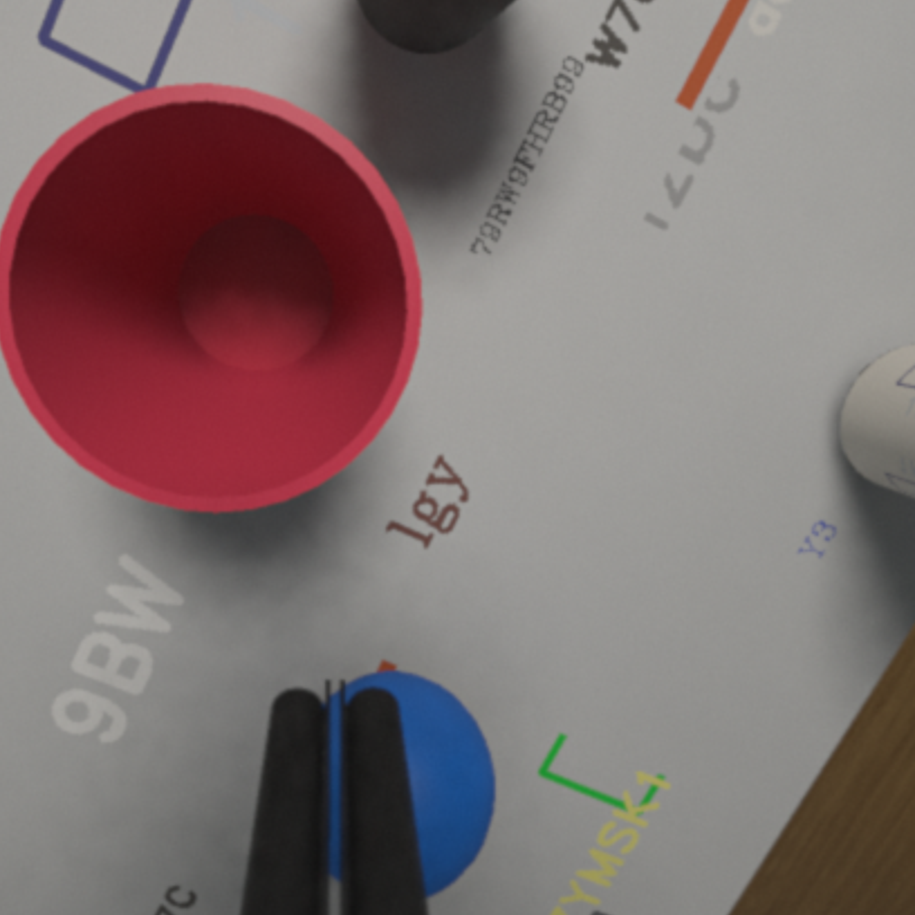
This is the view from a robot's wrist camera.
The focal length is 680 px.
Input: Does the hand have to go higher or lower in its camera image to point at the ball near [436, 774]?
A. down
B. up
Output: A
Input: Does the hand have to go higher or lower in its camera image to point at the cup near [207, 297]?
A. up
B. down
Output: A
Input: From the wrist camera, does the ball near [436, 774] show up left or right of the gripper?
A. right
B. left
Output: A
